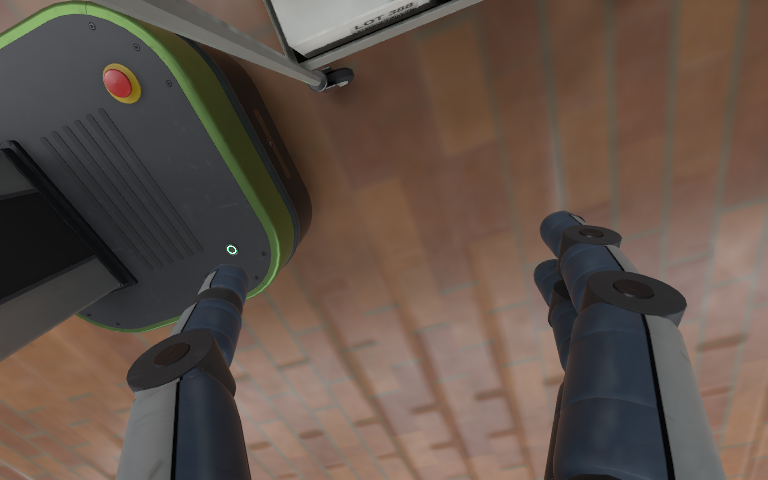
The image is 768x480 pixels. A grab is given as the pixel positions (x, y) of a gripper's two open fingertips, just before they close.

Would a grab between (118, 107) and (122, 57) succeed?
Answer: Yes

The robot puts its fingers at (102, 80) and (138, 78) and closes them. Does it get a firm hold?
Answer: Yes

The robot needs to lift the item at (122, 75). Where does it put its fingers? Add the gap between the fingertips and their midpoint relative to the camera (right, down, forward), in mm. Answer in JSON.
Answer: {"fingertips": [[115, 59], [127, 106]], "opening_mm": 57, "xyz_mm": [-356, -212, 374]}

